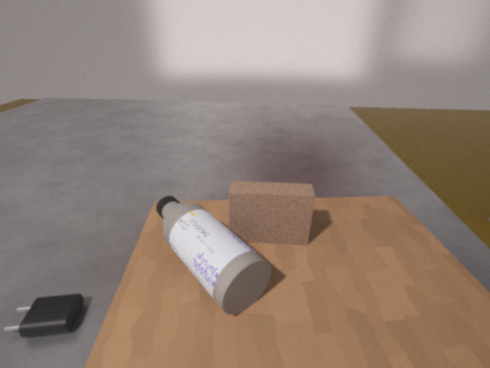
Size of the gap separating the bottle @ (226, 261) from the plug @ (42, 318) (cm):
9.4 cm
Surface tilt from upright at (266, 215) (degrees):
0 deg
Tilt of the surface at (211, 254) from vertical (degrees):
57 deg
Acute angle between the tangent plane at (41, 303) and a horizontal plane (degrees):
0 deg
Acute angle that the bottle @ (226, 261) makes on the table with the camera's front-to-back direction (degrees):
40 deg
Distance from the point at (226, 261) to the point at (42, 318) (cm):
16.9 cm
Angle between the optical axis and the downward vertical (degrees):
60 deg
